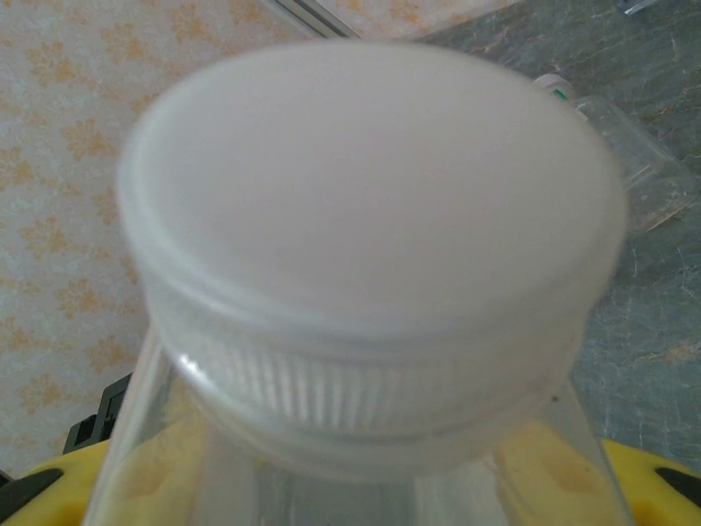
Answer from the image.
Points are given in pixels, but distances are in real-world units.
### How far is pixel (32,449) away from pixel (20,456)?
Close to 0.017 m.

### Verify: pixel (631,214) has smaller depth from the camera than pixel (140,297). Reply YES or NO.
YES

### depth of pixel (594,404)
The camera is 0.309 m from pixel (594,404).

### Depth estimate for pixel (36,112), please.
It's about 0.541 m away.

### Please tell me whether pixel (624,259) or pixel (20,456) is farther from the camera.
Pixel (20,456) sits farther back.

